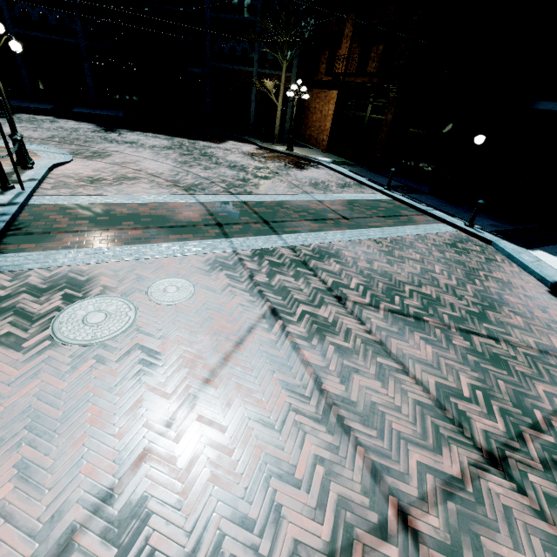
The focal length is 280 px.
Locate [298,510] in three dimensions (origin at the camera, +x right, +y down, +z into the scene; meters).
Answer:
(0.18, 1.99, 2.39)

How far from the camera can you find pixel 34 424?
2682mm

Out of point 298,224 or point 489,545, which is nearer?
point 489,545

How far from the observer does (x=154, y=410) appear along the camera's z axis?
2.94 m

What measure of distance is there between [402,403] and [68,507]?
3414 mm

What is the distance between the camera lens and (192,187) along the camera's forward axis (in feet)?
30.5

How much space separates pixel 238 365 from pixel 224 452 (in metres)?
1.05

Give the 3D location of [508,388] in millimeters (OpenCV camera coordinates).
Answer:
(3161, 1512, 3824)

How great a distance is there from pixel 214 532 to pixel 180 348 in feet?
6.51

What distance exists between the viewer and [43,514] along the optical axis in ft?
7.07

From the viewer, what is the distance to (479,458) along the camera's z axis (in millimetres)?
2965

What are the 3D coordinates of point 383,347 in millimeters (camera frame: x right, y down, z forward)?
(1571, 1036, 4172)

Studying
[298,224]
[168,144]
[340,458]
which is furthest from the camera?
[168,144]

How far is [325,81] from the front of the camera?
57.4 feet

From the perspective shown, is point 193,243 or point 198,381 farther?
point 193,243

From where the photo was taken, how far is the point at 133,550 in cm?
206

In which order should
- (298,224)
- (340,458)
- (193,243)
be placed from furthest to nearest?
(298,224), (193,243), (340,458)

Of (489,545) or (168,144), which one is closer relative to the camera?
(489,545)

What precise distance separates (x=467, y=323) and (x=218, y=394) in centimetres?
447

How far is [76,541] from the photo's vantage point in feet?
6.75

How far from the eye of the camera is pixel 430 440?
3055 millimetres

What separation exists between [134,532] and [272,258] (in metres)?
4.67

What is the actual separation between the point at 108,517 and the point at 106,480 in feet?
0.91
